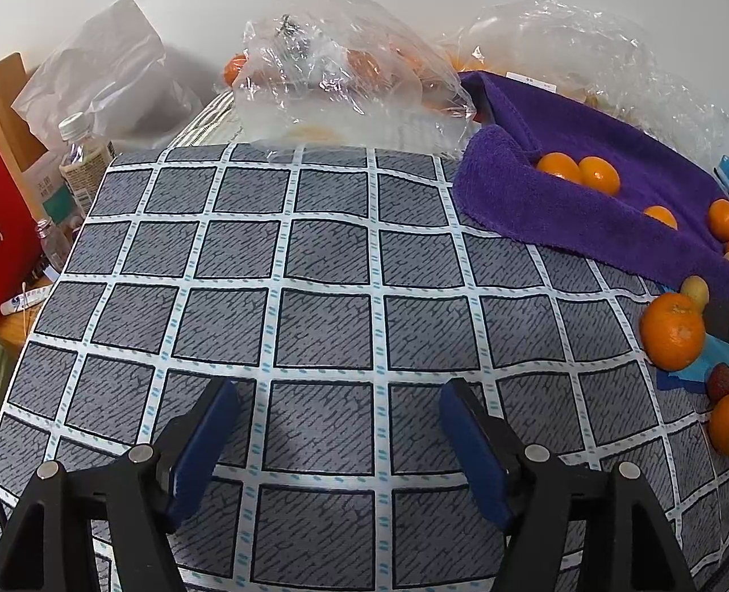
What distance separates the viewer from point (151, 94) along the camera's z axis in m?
0.305

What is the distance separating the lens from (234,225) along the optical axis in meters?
0.164

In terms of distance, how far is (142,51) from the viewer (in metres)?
0.260

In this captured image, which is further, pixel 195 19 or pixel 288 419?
pixel 195 19

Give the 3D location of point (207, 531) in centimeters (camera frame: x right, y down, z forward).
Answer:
(-4.7, 7.4, 8.3)

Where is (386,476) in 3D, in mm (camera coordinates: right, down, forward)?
(8, 59, 103)

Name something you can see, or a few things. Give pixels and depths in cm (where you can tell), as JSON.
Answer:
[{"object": "big orange", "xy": [673, 329]}, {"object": "checked cover", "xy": [316, 296], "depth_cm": 14.5}]

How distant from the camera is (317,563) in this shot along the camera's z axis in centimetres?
8.2

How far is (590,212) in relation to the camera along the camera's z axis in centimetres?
15.4

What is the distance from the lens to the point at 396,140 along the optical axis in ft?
0.765

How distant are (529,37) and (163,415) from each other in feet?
1.548

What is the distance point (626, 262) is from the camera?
16.4 centimetres

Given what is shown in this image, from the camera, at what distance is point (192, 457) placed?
0.234 ft

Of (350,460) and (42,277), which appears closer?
(350,460)

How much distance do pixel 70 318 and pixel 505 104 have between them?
0.299 meters

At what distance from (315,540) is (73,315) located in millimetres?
145

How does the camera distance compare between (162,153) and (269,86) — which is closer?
(162,153)

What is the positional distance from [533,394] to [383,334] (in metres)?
0.066
